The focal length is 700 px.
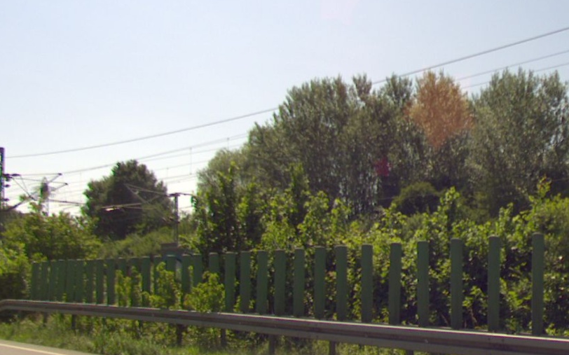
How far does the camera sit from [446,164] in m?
54.2

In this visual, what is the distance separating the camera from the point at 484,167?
151ft

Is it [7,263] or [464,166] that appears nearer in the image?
[7,263]

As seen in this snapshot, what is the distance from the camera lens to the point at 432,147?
5234 centimetres

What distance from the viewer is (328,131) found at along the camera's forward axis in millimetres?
59645

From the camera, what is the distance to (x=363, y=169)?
187 ft

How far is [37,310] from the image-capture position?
22.3m

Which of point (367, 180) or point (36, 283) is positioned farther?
point (367, 180)

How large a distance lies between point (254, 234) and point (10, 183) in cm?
3517

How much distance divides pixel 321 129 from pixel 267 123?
704 cm

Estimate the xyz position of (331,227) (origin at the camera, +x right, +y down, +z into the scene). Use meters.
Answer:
(1.19, 1.22, 17.56)

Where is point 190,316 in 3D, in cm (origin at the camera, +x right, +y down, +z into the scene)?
(-195, 289, 1518)

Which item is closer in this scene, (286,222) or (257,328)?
(257,328)

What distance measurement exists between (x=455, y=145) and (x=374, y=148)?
6342 mm

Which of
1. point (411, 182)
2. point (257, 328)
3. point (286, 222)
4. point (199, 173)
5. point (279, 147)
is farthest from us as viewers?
point (199, 173)

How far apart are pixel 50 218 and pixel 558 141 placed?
3030cm

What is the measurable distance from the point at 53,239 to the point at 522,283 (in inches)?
864

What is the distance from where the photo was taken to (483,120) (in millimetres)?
52121

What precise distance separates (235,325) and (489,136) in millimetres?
36745

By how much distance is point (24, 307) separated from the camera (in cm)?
2296

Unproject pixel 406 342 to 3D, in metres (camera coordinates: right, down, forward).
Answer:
(1.66, 2.18, 9.26)

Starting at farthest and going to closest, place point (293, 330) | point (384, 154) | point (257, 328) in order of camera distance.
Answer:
point (384, 154) > point (257, 328) > point (293, 330)

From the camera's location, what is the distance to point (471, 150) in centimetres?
4674
